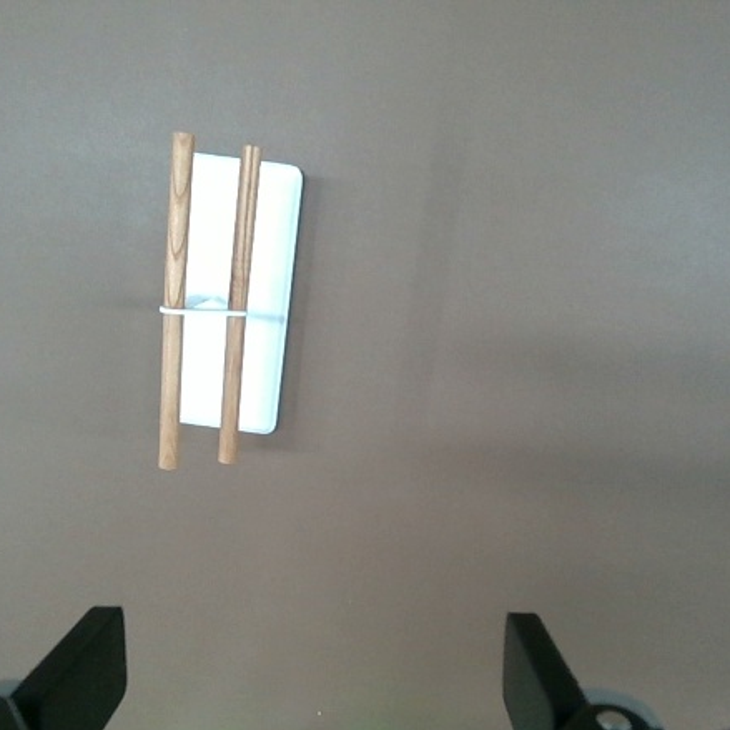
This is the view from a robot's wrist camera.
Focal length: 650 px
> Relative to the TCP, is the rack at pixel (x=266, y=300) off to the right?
No
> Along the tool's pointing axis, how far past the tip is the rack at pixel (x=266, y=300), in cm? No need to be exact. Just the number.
41
